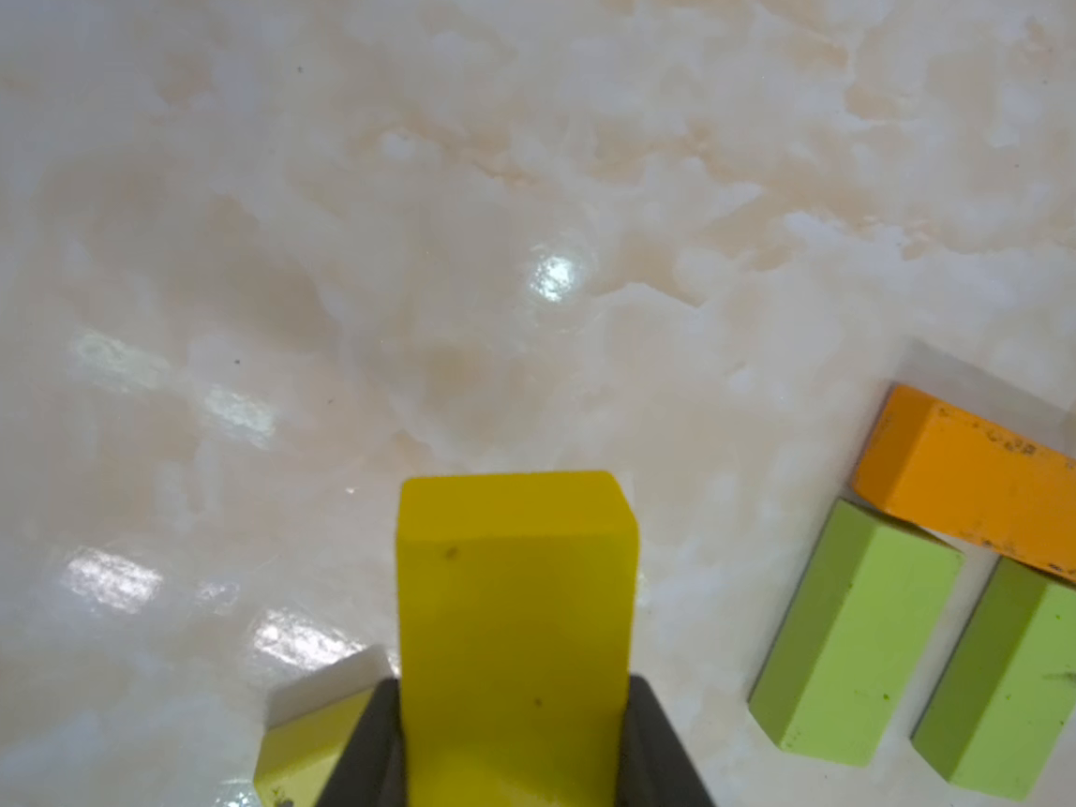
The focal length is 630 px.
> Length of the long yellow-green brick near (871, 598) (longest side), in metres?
0.060 metres
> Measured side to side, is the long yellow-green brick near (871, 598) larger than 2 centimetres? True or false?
True
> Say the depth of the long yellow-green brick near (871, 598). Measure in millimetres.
154 millimetres
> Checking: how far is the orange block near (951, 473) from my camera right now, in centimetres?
15.2 centimetres
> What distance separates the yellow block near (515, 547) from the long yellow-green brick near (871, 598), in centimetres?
12.3 centimetres
